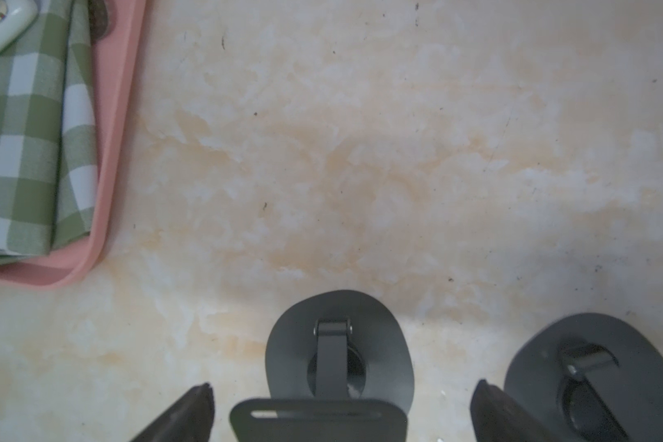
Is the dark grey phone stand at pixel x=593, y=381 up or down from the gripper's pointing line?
Move down.

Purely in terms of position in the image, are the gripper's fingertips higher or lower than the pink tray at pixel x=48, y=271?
In the image, the gripper's fingertips appear lower than the pink tray at pixel x=48, y=271.

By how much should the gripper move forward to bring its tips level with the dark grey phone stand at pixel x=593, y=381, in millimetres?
Roughly 21 mm ahead of the tips.

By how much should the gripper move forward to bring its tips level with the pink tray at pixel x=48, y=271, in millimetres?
Roughly 79 mm ahead of the tips.

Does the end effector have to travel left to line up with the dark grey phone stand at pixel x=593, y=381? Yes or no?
No.

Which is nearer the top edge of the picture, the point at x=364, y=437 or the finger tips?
The finger tips are closer to the top edge than the point at x=364, y=437.

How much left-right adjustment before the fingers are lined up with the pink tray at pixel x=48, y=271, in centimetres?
Looks like 17.6 cm left.

